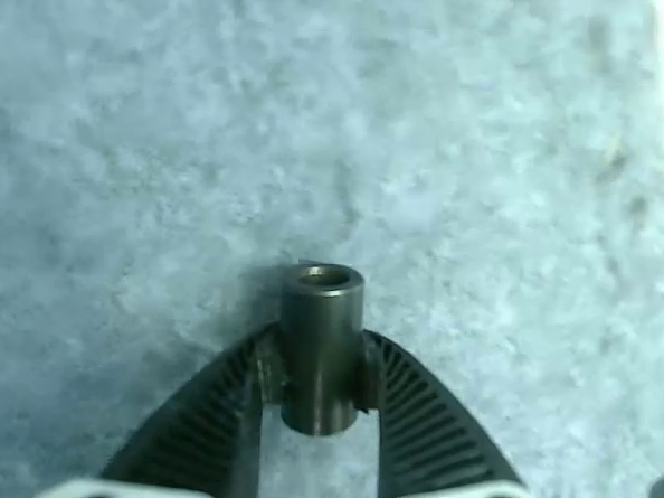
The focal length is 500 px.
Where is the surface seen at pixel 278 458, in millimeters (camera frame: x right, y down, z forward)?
(-15, 59, 143)

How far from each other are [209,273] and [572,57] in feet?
0.34

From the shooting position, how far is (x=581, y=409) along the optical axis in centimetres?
14.7

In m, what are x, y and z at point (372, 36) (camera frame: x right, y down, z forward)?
(0.009, -0.048, 0.114)

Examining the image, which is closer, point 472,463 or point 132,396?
point 472,463

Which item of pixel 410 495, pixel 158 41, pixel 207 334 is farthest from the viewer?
pixel 207 334

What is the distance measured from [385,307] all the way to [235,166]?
0.05 m

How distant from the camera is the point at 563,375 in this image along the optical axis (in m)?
0.14

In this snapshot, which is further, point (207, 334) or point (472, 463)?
point (207, 334)

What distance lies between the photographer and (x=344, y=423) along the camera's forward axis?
113 millimetres

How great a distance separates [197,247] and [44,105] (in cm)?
4.5

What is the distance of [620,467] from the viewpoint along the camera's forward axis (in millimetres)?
154

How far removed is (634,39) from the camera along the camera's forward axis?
0.12m

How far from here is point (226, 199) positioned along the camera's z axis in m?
0.12

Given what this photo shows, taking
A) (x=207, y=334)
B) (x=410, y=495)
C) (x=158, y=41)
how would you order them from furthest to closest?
(x=207, y=334)
(x=158, y=41)
(x=410, y=495)

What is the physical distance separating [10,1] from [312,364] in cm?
9.9

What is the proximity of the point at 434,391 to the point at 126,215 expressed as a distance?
0.265ft

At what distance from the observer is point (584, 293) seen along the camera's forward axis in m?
0.14

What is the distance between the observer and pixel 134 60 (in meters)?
0.11

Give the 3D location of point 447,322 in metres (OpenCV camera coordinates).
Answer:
(0.031, 0.020, 0.136)

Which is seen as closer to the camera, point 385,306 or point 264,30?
point 264,30

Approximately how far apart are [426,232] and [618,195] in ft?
0.17

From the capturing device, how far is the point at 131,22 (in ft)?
0.36
